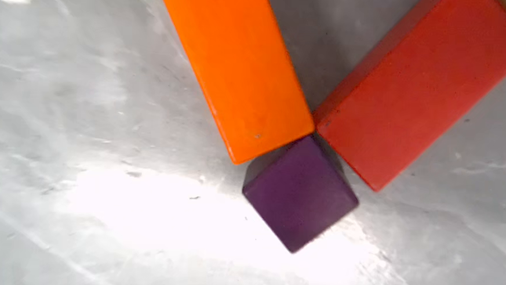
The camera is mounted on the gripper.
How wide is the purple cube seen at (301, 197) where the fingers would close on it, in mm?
28
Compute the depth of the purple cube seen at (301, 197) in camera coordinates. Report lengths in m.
0.130
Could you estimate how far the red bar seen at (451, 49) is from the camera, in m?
0.115
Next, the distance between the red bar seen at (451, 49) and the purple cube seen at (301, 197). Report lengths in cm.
6.0
